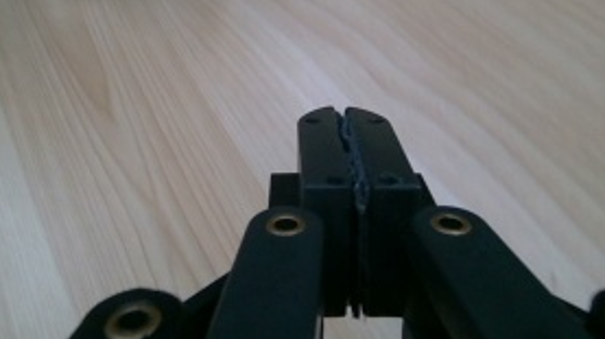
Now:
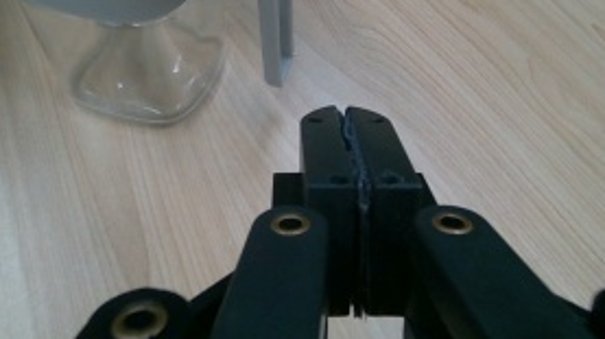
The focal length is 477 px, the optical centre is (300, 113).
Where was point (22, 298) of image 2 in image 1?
[3, 117]
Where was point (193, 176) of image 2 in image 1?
[145, 20]
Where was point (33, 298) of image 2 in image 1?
[12, 116]
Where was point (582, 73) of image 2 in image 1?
out of view
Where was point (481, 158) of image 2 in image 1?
out of view
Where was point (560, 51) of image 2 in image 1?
out of view
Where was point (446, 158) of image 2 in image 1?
out of view
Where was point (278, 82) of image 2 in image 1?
out of view
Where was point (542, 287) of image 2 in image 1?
on the gripper
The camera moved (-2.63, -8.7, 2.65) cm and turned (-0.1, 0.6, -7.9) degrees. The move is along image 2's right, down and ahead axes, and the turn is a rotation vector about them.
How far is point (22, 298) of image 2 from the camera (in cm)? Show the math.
Same point in image 1: (3, 117)
Lens distortion: small
Without the rotation = (3, 117) rotated by (0.1, -0.6, 7.9) degrees = (-2, 75)
Disparity in y = 75 - 298 = -223 px
Pixels from centre = 75 - 113 = -38 px
Depth = (focal length · move down - pixels from centre · move ahead) / disparity = (477 · (-8.7) - (-38) · 2.65) / (-223) = (-4149.9 - (-100.7)) / (-223) = -4049.2 / (-223) = 18.2 cm
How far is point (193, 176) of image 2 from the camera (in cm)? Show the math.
Same point in image 1: (145, 20)
Lens distortion: small
Without the rotation = (145, 20) rotated by (0.1, -0.6, 7.9) degrees = (154, -2)
Disparity in y = -2 - 176 = -178 px
Pixels from centre = -2 - 113 = -115 px
Depth = (focal length · move down - pixels from centre · move ahead) / disparity = (477 · (-8.7) - (-115) · 2.65) / (-178) = (-4149.9 - (-304.75)) / (-178) = -3845.15 / (-178) = 21.6 cm
